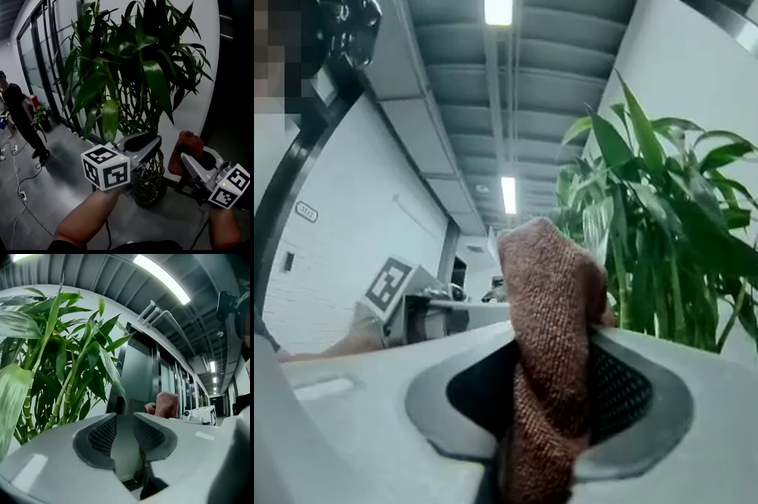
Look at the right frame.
(1) The plant at [678, 224] or point [424, 172]: which one is nearer the camera?
Solution: The plant at [678, 224].
(2) Can you tell how much farther the camera is from point [599, 96] than from the cloth at [551, 374]?
Solution: 1.54 meters.
(3) How far into the scene is point [578, 403], counting from the camera?
Solution: 0.08 meters.
(4) What is the distance between the camera and point [582, 102]?
Solution: 1.74 meters.
(5) What is the depth separation between point [419, 103] and point [415, 178], the farther of the two?
Solution: 1.63 meters.
(6) How far does point [611, 38] lie from the point of view of this shot?
Solution: 1.04 meters.
